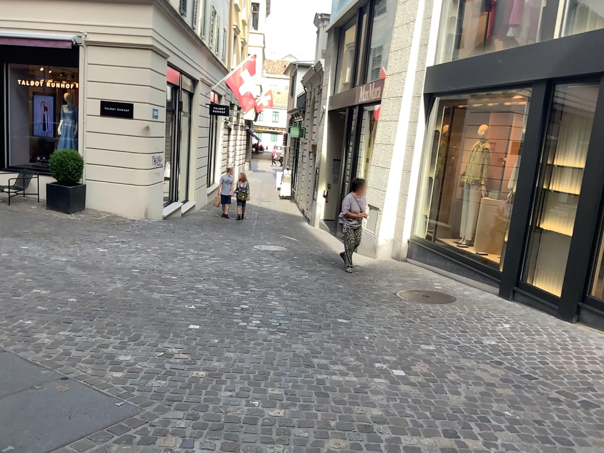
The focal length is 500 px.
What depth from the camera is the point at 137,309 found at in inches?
186

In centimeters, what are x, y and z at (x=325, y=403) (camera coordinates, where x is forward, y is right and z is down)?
(304, 17, 107)

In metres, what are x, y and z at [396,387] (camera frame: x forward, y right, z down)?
(3.39, 0.67, 1.09)

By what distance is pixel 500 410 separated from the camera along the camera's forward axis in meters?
3.12

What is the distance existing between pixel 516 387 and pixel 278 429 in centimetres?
187

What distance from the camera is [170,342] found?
3932 millimetres

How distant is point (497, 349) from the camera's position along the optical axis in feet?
14.4

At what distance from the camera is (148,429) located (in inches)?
101

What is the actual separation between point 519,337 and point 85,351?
12.7 feet

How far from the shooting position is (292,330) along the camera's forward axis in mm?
4520

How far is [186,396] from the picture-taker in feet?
9.84

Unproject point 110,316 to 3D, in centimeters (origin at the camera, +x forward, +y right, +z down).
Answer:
(445, -166, 80)

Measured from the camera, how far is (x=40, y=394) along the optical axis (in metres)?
2.87

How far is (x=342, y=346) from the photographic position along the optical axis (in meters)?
4.17
